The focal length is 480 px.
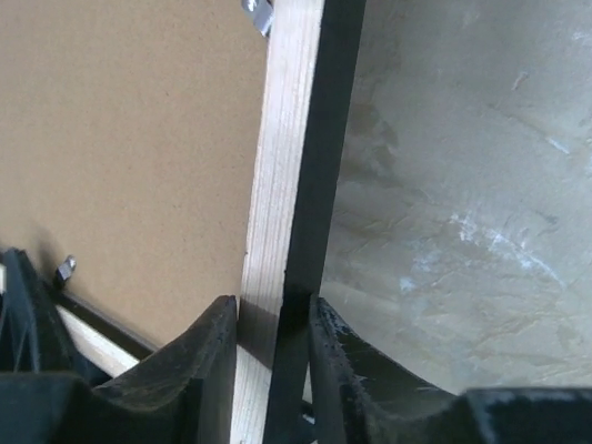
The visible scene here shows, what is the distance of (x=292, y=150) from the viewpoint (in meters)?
0.124

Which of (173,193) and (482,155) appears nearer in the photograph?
(173,193)

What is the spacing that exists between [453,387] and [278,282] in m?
0.222

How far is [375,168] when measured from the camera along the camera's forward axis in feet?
0.906

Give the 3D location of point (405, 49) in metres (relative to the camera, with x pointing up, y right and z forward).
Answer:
(0.088, 0.056, 0.249)

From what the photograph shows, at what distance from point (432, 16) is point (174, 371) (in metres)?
0.218

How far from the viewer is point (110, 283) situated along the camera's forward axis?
0.673 ft

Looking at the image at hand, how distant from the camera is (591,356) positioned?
268 millimetres

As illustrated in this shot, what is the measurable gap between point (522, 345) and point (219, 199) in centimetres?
21.2

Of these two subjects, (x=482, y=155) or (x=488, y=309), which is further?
(x=488, y=309)

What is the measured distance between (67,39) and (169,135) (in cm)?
6.8

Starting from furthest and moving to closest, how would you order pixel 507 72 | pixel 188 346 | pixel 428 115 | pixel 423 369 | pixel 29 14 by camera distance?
1. pixel 423 369
2. pixel 428 115
3. pixel 507 72
4. pixel 29 14
5. pixel 188 346

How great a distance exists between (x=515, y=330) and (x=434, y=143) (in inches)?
4.64

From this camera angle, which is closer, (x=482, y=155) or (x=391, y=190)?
(x=482, y=155)

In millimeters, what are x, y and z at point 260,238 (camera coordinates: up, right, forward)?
(-4, -10, 135)

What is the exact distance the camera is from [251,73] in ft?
0.481

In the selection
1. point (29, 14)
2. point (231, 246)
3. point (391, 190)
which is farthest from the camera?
point (391, 190)

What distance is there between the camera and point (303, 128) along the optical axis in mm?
121

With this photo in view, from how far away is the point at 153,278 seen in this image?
0.188 metres

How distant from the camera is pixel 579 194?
242mm

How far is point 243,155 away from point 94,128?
0.078 meters

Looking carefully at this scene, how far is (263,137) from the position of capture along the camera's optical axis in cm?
12.9

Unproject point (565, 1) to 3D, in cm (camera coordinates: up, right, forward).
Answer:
(9.8, 12.0, 21.7)
